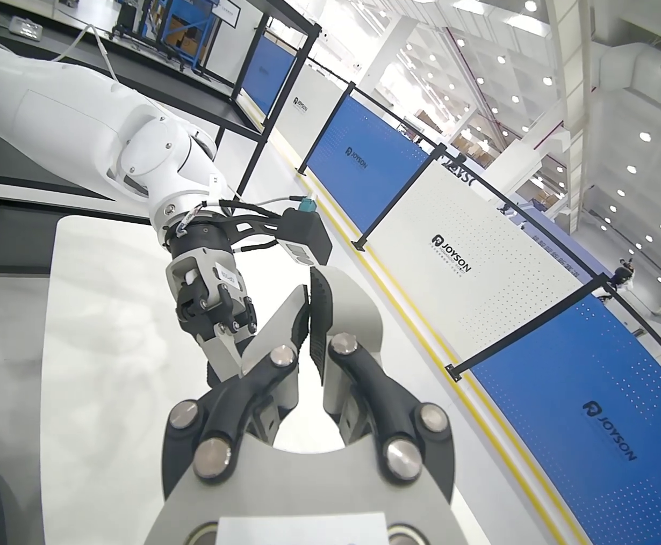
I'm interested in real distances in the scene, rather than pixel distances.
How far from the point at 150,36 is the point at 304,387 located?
2.32m

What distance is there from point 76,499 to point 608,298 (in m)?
1.97

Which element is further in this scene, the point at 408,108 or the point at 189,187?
the point at 408,108

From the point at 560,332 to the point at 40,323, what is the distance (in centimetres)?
209.5

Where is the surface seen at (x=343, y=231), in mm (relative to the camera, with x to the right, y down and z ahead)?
(90, -289, 1805)

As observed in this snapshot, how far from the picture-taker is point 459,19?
8.583ft

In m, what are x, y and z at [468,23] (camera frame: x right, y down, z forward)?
(1.532, -2.745, 2.610)

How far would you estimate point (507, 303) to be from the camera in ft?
4.76

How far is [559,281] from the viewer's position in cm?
132.6

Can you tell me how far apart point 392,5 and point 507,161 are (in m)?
2.46

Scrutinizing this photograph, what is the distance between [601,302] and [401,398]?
1.78 meters

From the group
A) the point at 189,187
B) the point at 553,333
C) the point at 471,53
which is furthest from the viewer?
the point at 471,53

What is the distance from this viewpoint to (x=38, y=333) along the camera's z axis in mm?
619

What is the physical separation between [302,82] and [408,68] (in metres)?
2.96

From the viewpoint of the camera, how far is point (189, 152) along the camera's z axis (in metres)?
0.26

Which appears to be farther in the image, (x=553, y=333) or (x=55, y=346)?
(x=553, y=333)

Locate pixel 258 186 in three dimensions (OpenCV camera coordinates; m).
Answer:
(-0.439, -0.538, 1.578)

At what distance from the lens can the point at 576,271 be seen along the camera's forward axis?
1.41 metres

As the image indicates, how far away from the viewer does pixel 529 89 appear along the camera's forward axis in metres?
3.08

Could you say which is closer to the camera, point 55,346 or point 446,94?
point 55,346

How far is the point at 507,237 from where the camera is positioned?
4.621 feet

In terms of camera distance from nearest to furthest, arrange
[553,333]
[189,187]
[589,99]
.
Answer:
[189,187] → [553,333] → [589,99]

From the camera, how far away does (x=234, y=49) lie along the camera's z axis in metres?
1.85
